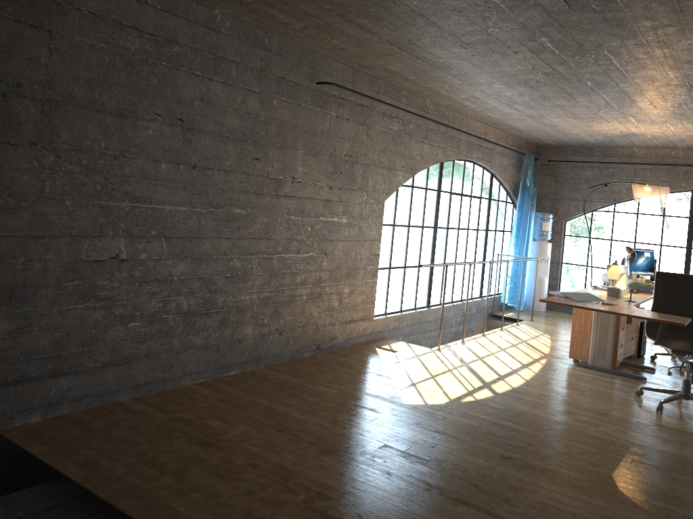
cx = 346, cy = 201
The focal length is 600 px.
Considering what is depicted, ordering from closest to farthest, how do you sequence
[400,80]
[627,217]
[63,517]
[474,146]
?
[63,517] → [400,80] → [474,146] → [627,217]

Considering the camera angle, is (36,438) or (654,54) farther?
(654,54)

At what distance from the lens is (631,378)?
17.6 ft

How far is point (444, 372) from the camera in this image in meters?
4.96

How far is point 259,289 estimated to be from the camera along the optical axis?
178 inches

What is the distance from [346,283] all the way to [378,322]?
2.47 feet

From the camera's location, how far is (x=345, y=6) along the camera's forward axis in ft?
12.0

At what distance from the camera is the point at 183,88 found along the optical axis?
3806 millimetres

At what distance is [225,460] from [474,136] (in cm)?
513

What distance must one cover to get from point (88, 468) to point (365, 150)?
3.55m

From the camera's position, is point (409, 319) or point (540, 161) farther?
point (540, 161)

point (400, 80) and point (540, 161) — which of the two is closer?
point (400, 80)

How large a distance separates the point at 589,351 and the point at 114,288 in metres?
4.30

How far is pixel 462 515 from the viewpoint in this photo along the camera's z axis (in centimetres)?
261

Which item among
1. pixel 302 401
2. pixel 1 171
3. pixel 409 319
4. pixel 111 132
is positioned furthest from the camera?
pixel 409 319

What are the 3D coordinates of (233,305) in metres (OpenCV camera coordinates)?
(-0.82, 0.75, 4.30)

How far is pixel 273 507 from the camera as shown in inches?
99.4

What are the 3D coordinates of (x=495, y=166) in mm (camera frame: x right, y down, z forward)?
(2025, -475, 8104)

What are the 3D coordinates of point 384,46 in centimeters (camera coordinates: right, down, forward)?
(29, -116, 446)

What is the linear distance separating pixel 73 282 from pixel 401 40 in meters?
2.67

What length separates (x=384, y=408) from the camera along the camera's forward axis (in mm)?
3915

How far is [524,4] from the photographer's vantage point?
333 centimetres

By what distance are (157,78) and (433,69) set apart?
2384 mm
